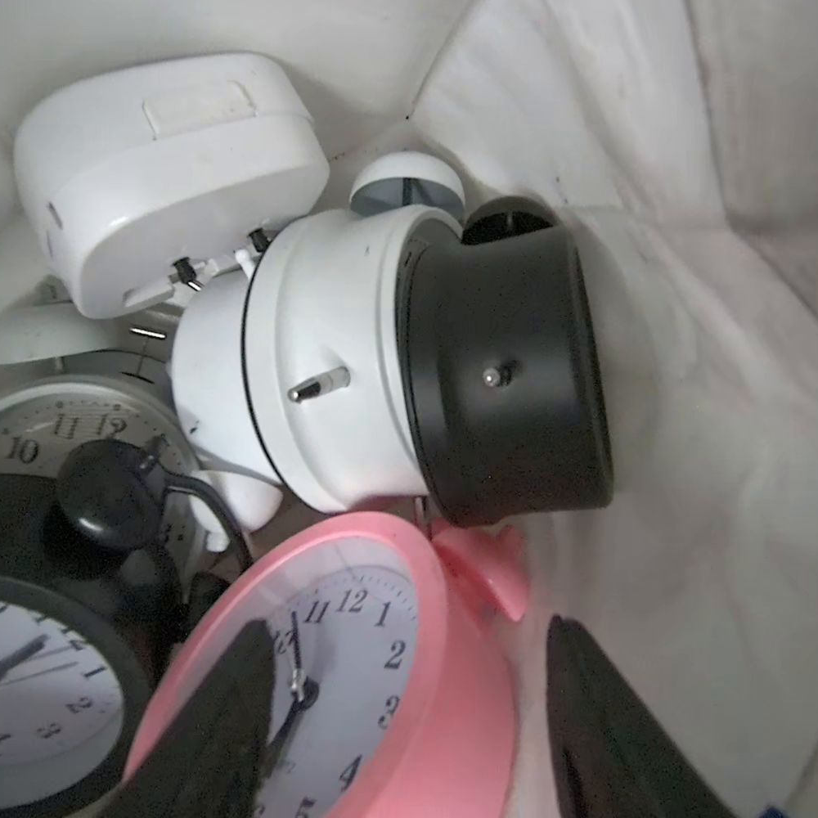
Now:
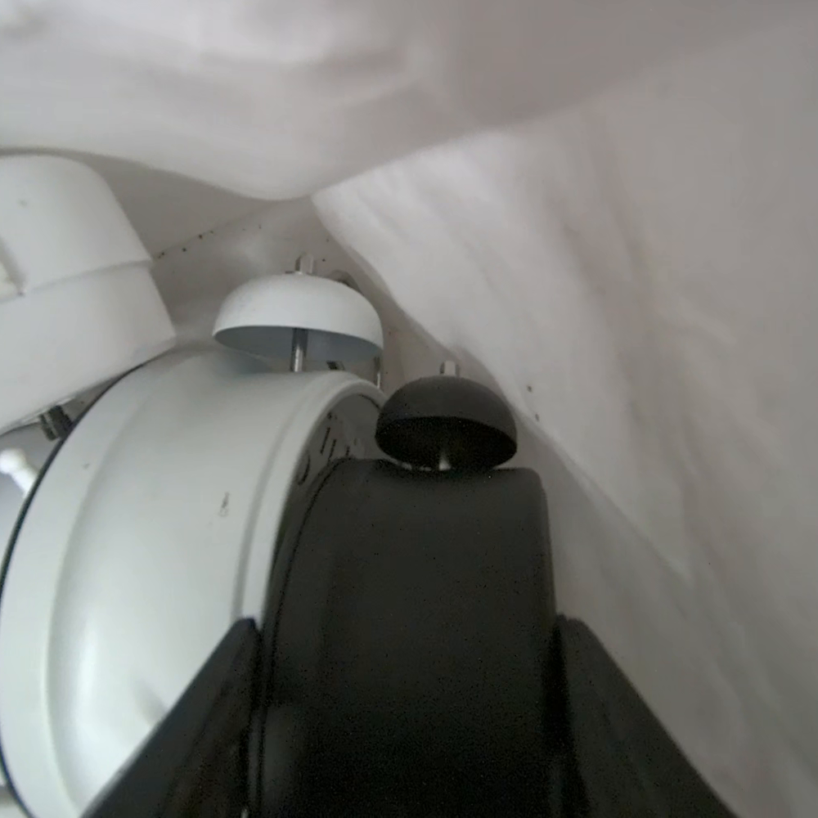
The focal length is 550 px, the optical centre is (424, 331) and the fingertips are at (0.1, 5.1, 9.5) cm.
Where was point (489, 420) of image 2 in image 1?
[534, 212]
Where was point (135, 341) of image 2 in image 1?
[307, 154]
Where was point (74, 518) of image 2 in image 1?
[282, 272]
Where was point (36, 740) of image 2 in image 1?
[269, 383]
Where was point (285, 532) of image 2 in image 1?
[403, 269]
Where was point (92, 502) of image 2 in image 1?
[291, 266]
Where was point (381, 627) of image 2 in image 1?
[473, 292]
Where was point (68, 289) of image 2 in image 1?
[274, 117]
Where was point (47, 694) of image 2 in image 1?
[275, 359]
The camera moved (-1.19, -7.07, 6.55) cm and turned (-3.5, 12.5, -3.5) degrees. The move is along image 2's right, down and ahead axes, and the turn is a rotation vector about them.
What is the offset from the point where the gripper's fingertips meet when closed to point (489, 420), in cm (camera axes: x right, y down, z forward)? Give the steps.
Same point in image 1: (534, 212)
Lens distortion: small, but non-square pixels can throw off triangulation
Depth ≈ 11.3 cm
Right of the camera = (x - centre x) * depth / focal length = (489 - 424) * 11.3 / 550 = 1.3 cm
Down from the camera = (y - centre y) * depth / focal length = (420 - 331) * 11.3 / 550 = 1.8 cm
From the fingertips = (right, down, depth) - fingertips = (1.3, 1.8, 11.3) - (0.1, 5.1, 9.5) = (1.2, -3.3, 1.8) cm
Would closing now pinch that exact spot? no
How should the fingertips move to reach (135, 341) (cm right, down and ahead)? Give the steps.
Same point in image 1: (307, 154)
Lens distortion: small, but non-square pixels can throw off triangulation
Depth ≈ 12.6 cm
Right of the camera = (x - centre x) * depth / focal length = (135 - 424) * 12.6 / 550 = -6.6 cm
Down from the camera = (y - centre y) * depth / focal length = (341 - 331) * 12.6 / 550 = 0.2 cm
From the fingertips = (right, down, depth) - fingertips = (-6.6, 0.2, 12.6) - (0.1, 5.1, 9.5) = (-6.7, -4.9, 3.1) cm
Would closing now pinch that exact spot? no
